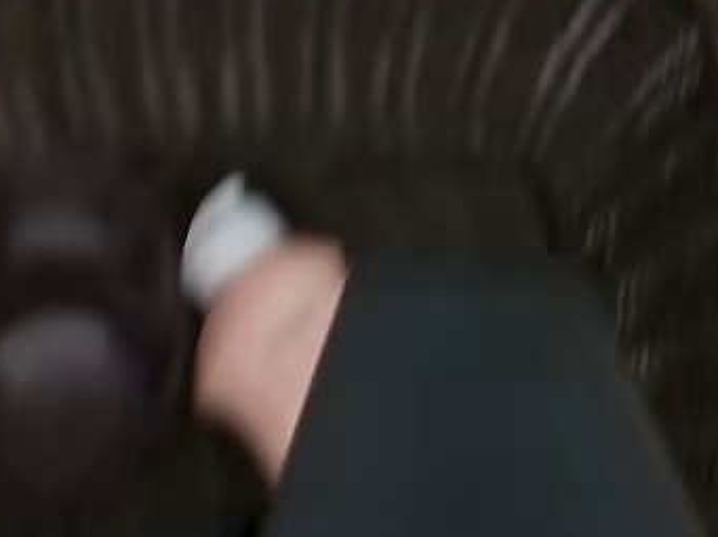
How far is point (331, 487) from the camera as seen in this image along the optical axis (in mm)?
97

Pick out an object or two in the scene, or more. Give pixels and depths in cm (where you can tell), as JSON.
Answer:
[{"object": "purple-brown cup", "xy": [1, 340], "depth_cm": 35.3}, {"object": "pink bottle", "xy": [266, 327]}]

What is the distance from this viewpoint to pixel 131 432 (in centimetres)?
34.8

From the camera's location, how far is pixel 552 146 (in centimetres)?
39.6

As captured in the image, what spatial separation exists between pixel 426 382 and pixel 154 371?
0.812 ft

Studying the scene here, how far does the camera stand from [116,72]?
0.37m

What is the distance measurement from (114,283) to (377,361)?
252 millimetres

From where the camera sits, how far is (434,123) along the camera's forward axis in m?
0.40

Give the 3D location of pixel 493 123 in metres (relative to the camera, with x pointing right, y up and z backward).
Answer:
(0.043, 0.046, -0.401)

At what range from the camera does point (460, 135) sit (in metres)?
0.40

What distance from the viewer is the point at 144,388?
13.89 inches

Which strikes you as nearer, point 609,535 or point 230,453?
point 609,535

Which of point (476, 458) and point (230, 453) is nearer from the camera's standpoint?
point (476, 458)

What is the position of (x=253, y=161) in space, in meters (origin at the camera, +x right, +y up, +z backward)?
(-0.032, 0.032, -0.387)

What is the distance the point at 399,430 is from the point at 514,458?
1.0cm

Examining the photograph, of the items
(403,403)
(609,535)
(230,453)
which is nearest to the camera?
(609,535)

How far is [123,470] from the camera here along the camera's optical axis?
34.4 cm

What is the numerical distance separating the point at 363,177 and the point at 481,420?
0.934 feet
